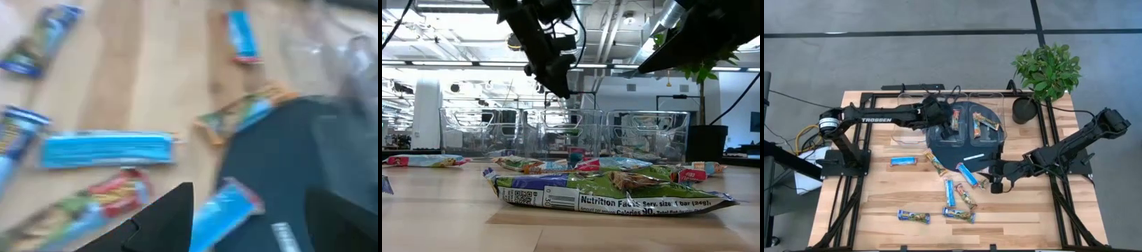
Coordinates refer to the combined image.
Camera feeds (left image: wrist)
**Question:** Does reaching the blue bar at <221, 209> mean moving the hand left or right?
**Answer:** left

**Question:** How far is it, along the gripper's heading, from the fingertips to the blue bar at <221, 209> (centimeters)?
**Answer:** approximately 11.0 centimeters

